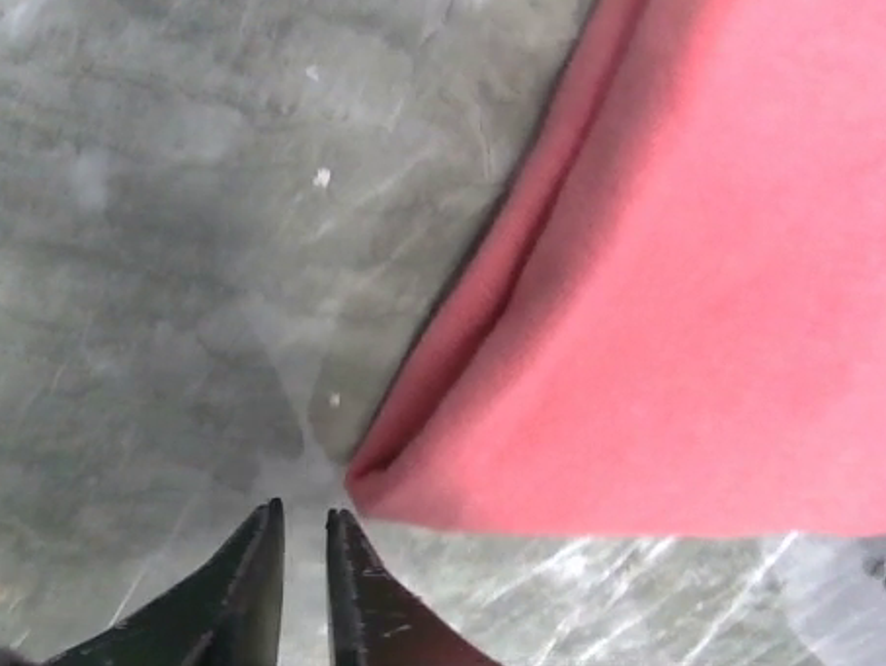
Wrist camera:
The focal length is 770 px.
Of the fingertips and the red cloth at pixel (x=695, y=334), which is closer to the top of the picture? The red cloth at pixel (x=695, y=334) is closer to the top edge than the fingertips.
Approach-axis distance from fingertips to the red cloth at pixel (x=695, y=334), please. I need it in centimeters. 3.3 cm more.
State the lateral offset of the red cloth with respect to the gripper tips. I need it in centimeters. My estimate is 7.8 cm right.
